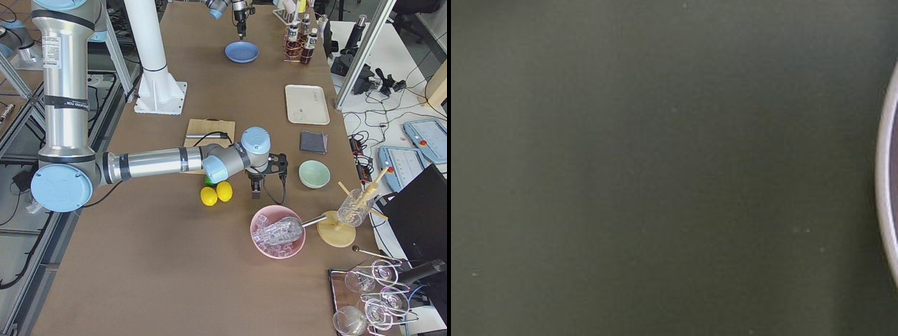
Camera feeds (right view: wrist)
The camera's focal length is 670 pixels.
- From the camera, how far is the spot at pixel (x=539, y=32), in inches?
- 13.0 inches
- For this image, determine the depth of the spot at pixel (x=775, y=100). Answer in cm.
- 31.4 centimeters
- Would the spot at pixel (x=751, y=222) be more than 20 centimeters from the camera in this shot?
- Yes
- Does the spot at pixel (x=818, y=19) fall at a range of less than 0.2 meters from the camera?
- No
